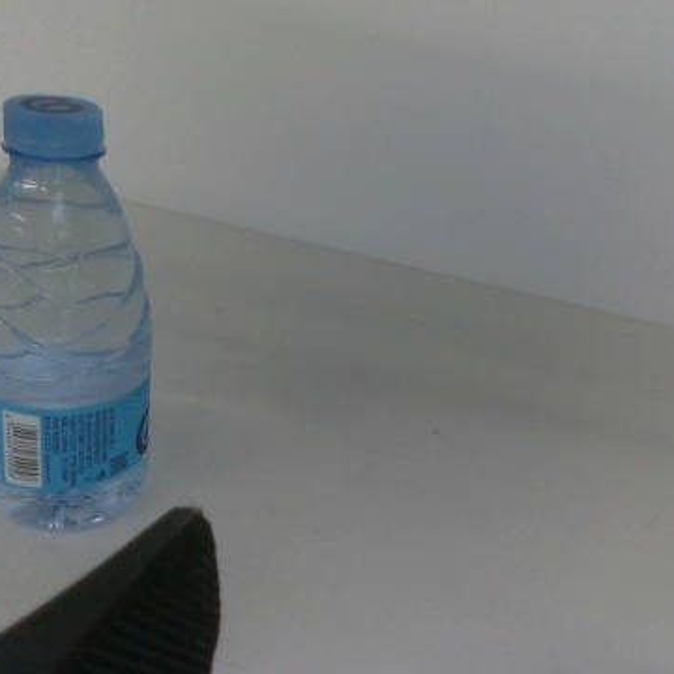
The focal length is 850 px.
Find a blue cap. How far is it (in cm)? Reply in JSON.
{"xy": [53, 122], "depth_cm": 28.3}
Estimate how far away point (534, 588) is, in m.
0.37
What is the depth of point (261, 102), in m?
0.62
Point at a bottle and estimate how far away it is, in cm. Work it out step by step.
Position in the image: (57, 291)
Endpoints: (58, 96), (58, 528)
Span in pixels = 528 - 96 = 432 px
Real span: about 16.7 cm
Depth = focal length * real span / span in pixels = 850 * 16.7 / 432 = 32.9 cm
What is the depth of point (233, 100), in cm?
62.1
